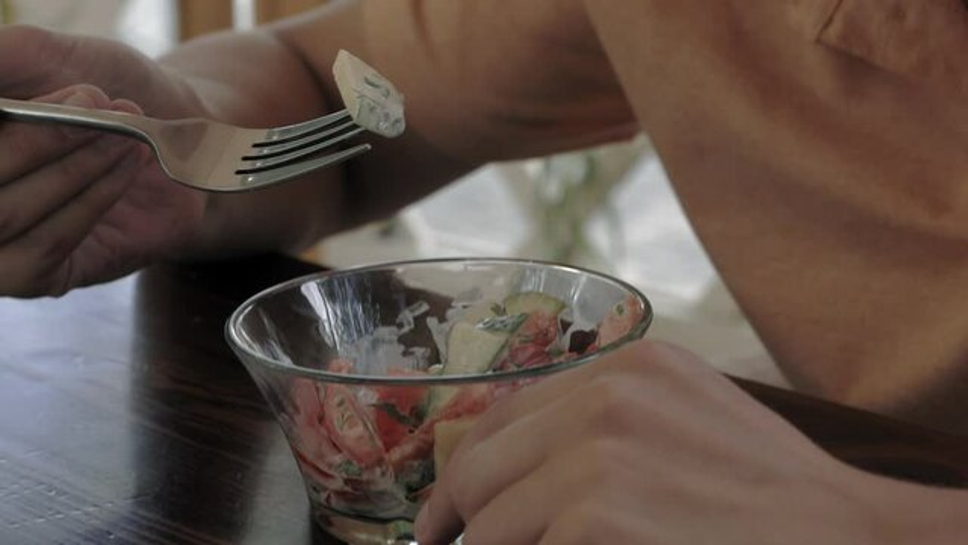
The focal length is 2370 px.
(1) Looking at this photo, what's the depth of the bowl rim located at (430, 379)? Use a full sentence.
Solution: The distance from the camera to the bowl rim located at (430, 379) is 66.7 cm.
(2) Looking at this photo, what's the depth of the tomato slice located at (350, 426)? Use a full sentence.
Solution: The distance from the camera to the tomato slice located at (350, 426) is 68.6 cm.
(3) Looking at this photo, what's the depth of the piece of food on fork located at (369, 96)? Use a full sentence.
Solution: The distance from the camera to the piece of food on fork located at (369, 96) is 74.0 cm.
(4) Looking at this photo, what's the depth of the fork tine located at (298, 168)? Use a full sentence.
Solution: The distance from the camera to the fork tine located at (298, 168) is 78.8 cm.
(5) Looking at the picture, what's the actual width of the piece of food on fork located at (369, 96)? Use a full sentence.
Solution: The real-world width of the piece of food on fork located at (369, 96) is close to 1.6 cm.
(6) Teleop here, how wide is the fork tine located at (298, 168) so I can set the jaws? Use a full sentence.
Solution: Measured across, the fork tine located at (298, 168) comes to 0.4 cm.
